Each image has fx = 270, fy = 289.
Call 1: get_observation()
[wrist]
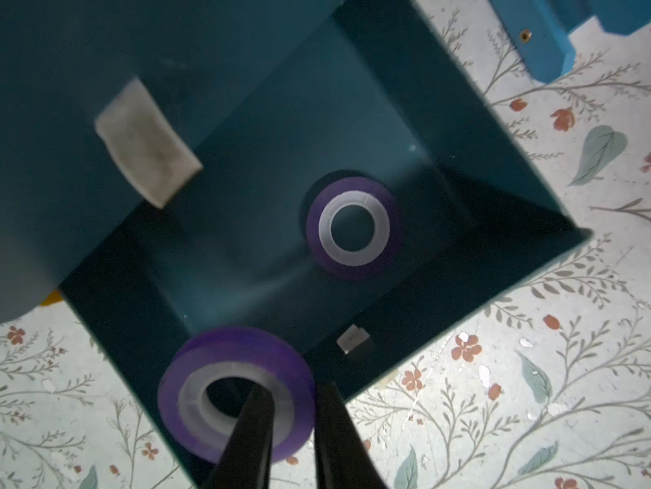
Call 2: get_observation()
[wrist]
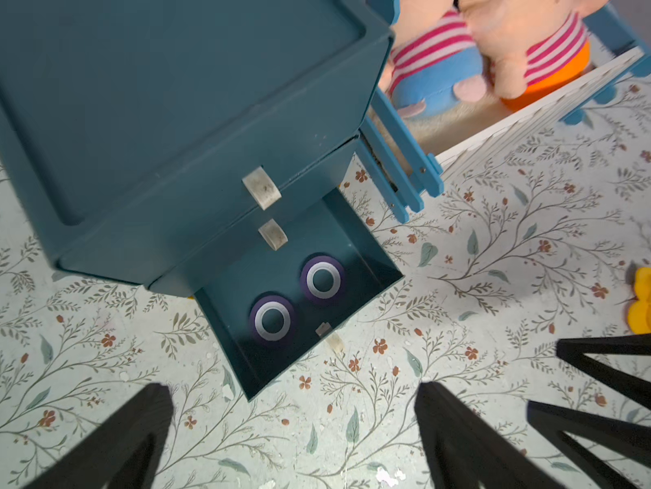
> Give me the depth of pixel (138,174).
~112mm
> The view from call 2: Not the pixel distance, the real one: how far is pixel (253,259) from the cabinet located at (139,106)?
~216mm
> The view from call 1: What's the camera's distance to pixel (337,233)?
~164mm
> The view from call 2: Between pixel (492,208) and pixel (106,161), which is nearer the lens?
pixel (106,161)
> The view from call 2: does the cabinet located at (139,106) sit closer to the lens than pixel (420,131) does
yes
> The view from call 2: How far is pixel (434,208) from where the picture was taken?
~365mm
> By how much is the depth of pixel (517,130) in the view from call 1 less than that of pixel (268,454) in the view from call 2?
125mm
